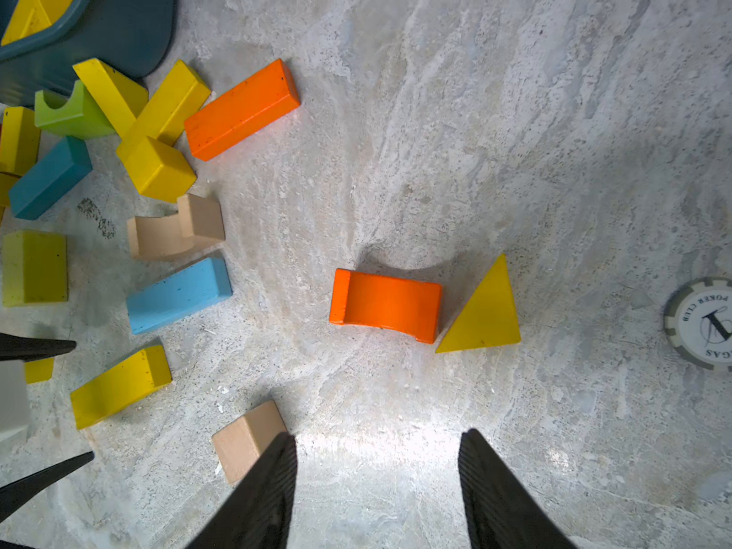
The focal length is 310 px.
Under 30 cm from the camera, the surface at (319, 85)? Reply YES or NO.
YES
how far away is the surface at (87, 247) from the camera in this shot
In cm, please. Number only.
27.6
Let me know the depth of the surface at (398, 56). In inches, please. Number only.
8.0
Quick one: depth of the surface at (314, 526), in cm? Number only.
20.1
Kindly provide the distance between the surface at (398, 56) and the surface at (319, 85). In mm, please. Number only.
58
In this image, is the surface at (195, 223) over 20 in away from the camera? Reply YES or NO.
NO
